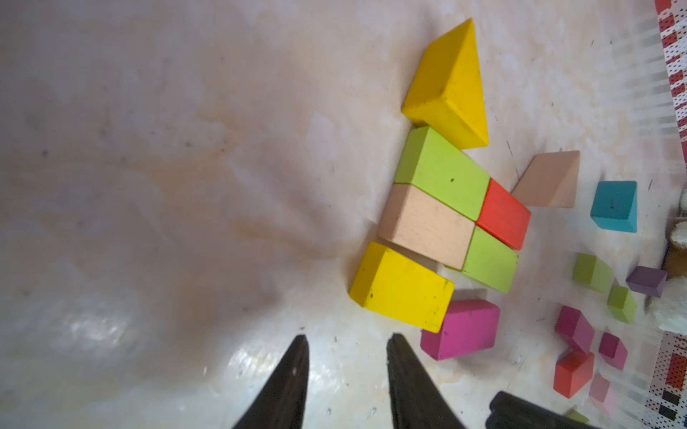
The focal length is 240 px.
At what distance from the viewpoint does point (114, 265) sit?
0.082m

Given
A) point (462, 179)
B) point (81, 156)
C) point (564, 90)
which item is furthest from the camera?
point (564, 90)

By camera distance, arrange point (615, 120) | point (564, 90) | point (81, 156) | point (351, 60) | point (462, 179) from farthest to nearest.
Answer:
point (615, 120) → point (564, 90) → point (462, 179) → point (351, 60) → point (81, 156)

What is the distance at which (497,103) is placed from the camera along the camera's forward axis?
174 mm

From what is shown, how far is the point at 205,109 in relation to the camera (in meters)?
0.090

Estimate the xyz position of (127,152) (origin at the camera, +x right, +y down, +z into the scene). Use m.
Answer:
(-0.074, -0.019, 0.081)

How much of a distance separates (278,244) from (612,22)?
40.0cm

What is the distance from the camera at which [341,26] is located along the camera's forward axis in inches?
4.41

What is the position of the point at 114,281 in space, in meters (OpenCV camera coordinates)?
(-0.079, 0.022, 0.082)

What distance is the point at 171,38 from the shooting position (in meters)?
0.083

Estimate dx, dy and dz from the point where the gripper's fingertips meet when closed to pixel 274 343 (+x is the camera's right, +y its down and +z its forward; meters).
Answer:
(-0.034, 0.006, 0.016)

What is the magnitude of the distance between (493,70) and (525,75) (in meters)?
0.043

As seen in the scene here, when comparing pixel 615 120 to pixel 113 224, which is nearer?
pixel 113 224

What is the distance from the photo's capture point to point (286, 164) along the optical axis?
0.349 feet

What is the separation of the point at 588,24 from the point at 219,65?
333mm

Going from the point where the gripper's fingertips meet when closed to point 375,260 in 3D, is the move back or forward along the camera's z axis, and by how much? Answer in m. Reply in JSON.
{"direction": "forward", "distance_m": 0.025}

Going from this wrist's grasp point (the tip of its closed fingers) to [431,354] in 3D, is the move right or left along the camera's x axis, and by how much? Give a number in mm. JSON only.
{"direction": "right", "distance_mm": 52}

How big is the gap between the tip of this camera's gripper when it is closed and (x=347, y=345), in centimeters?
4.0

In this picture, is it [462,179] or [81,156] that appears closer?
[81,156]

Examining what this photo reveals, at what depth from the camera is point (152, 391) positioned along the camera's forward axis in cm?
9.0

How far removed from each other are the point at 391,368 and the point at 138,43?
0.137m

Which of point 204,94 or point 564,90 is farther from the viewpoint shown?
point 564,90

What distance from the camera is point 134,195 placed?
82 millimetres

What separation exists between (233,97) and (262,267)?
6.6 cm

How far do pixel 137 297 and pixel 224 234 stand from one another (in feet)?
0.112

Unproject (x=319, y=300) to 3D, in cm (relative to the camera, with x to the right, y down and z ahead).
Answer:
(-1.4, 4.1, 12.0)

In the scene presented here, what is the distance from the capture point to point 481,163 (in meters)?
0.171
